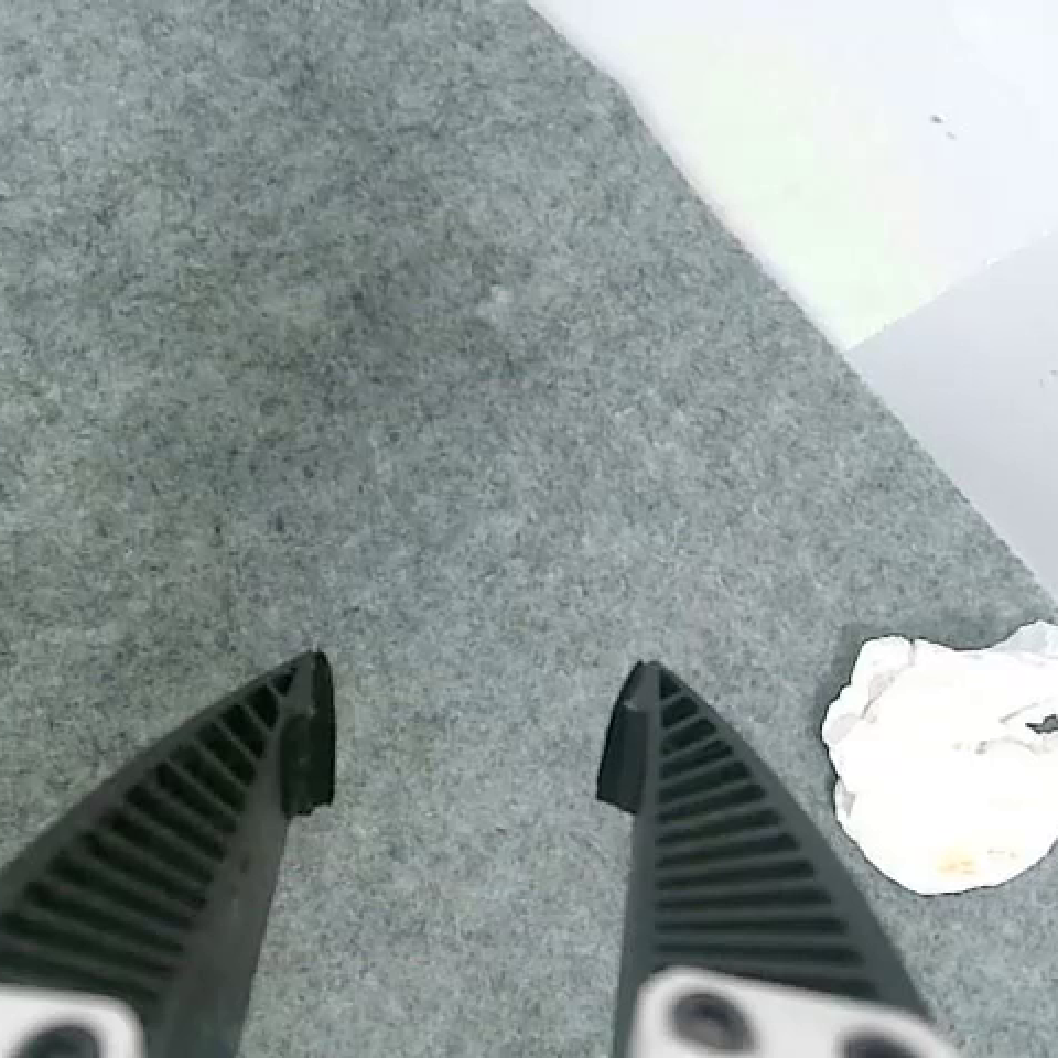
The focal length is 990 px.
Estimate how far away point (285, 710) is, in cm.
12.2
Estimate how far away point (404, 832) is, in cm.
24.4
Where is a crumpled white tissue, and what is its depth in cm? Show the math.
Location: (959, 750)
Opposite edges: (952, 648), (976, 887)
Span in the image = sqrt((976 - 952)**2 + (887 - 648)**2) = 240 px
Physical span ~ 6.3 cm
Distance from the camera = focal length * physical span / span in the image = 990 * 6.3 / 240 = 26.0 cm
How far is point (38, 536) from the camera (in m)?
0.239
